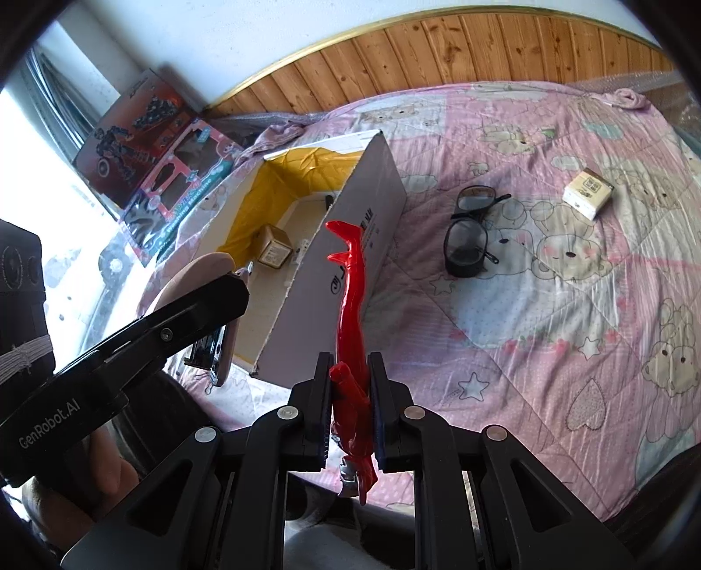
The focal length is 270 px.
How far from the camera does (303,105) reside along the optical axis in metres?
0.683

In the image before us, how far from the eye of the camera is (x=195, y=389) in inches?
14.67

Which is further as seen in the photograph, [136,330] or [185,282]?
[185,282]

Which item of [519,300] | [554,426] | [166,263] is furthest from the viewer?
[166,263]

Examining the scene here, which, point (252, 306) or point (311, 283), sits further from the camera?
point (252, 306)

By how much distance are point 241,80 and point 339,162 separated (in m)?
0.631

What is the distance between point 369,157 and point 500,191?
0.622ft

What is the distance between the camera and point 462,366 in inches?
9.31

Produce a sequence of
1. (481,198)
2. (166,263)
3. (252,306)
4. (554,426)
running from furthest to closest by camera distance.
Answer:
1. (166,263)
2. (252,306)
3. (481,198)
4. (554,426)

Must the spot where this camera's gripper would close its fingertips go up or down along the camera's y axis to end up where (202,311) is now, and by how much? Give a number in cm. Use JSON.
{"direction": "up", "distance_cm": 2.9}

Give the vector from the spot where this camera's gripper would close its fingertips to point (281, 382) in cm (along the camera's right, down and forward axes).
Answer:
(-5.4, 3.7, 7.4)

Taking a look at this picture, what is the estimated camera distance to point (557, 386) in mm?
181

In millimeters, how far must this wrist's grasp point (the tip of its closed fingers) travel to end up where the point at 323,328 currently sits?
116

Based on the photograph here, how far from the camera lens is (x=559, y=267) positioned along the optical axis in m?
0.231

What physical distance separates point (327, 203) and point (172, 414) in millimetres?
406

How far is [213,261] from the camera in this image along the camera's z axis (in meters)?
0.109

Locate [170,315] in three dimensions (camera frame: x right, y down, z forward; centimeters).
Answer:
(-6.7, 0.9, 8.6)

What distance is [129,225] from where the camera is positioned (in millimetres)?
689

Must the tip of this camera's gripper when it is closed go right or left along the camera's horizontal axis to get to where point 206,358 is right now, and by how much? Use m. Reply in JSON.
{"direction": "left", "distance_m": 0.066}

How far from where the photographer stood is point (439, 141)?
0.420 m

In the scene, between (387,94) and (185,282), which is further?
(387,94)

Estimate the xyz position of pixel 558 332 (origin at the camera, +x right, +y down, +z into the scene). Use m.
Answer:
(0.208, 0.041, 0.203)

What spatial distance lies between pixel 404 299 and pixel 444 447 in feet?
0.799

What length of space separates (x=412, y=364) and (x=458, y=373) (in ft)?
0.156

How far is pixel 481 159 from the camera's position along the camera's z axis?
0.358m

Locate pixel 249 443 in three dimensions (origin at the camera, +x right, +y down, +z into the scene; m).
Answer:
(-0.027, 0.043, 0.063)

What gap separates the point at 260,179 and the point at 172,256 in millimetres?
349
